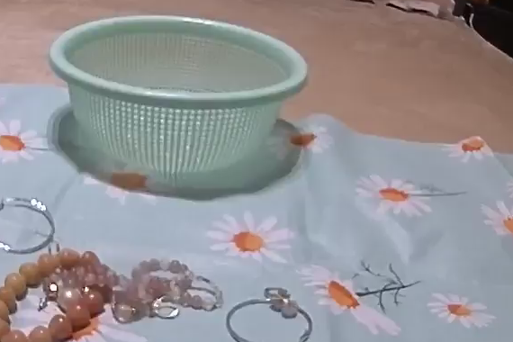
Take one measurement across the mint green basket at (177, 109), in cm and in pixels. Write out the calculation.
Actual size ~ 15.6 cm
Opposite edges: (70, 98), (287, 98)
Apparent size = 287 - 70 = 217 px
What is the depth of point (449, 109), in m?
0.644
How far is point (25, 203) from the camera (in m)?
0.350
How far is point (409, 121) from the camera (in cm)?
58.2
